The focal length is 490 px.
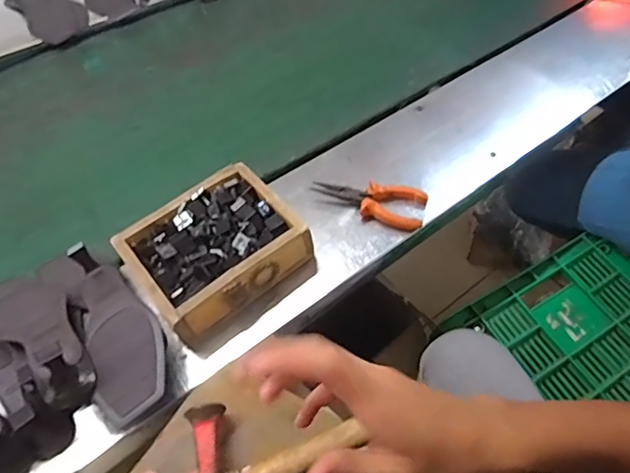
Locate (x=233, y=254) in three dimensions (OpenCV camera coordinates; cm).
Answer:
(-9.0, 1.9, 57.4)

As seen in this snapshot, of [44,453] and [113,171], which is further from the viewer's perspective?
[113,171]

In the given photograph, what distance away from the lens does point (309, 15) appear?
1.065 meters

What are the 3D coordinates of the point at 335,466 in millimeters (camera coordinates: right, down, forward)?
(12, 125, 276)

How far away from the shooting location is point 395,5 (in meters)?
1.065

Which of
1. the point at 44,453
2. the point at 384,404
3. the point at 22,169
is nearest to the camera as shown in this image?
the point at 384,404

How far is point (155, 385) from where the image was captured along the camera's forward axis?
19.61 inches

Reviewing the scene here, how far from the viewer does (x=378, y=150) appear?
71.5cm

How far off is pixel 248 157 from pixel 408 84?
305 millimetres

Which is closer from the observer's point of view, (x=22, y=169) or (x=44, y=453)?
(x=44, y=453)

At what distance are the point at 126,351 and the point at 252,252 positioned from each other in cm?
15.5

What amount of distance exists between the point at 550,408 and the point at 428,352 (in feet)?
1.072

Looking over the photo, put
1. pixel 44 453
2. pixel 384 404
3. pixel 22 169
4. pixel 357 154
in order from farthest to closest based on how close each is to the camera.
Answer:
1. pixel 22 169
2. pixel 357 154
3. pixel 44 453
4. pixel 384 404

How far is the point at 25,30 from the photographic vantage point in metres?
0.977

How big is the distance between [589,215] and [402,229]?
1.321ft

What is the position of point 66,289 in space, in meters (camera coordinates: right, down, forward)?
(-0.285, 0.059, 0.614)

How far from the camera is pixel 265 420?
492 millimetres

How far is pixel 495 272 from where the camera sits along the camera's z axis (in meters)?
1.433

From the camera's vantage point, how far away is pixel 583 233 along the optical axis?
828 millimetres

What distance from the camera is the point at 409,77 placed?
837mm

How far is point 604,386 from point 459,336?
0.817 ft

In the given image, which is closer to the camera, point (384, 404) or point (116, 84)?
point (384, 404)

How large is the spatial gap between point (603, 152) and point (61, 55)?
3.346 feet
